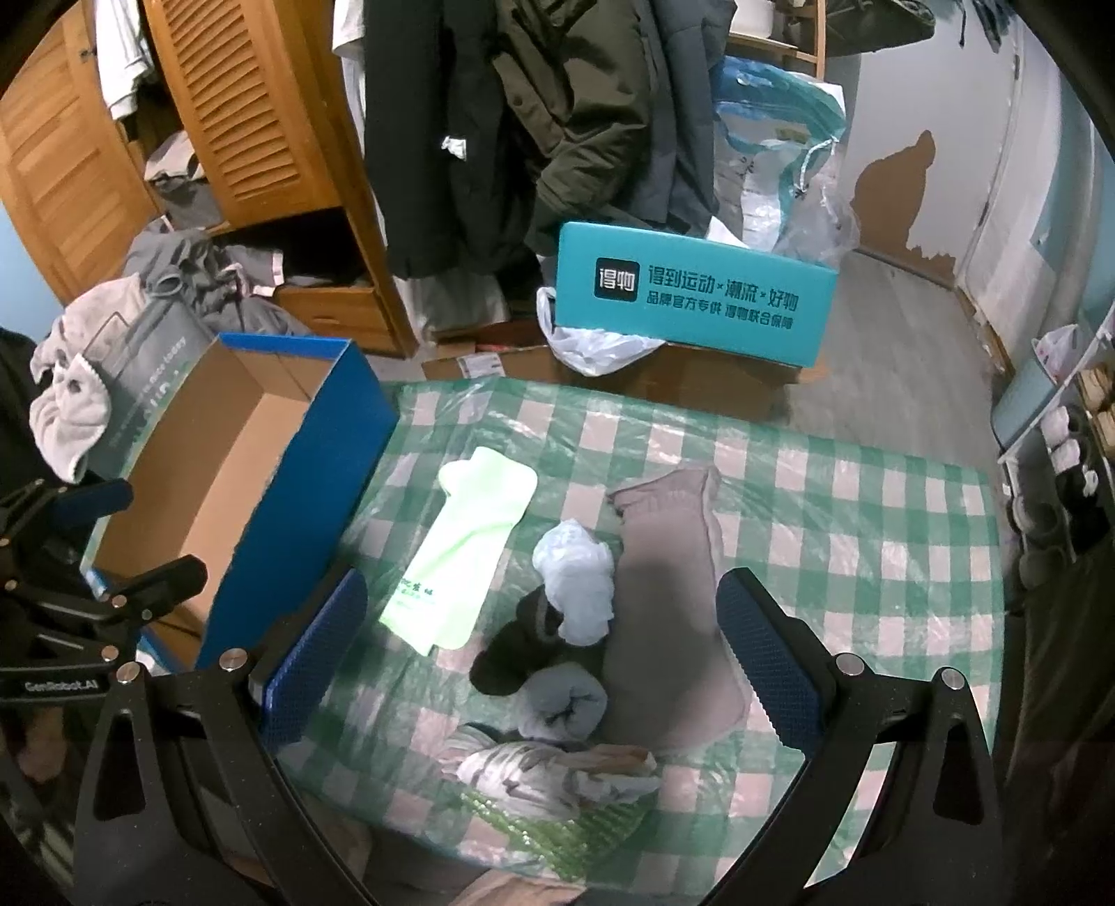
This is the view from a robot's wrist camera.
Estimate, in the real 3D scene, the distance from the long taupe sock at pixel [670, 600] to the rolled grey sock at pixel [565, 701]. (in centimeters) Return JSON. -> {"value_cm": 9.2}
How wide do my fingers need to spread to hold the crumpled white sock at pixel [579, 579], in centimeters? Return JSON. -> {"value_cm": 4.8}
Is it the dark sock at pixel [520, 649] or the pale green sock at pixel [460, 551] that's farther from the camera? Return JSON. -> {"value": "pale green sock"}
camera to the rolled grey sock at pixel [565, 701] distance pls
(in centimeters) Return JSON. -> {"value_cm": 23.1}
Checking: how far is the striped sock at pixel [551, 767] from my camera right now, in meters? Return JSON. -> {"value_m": 0.183}
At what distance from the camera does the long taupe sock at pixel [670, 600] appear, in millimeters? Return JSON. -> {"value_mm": 254}
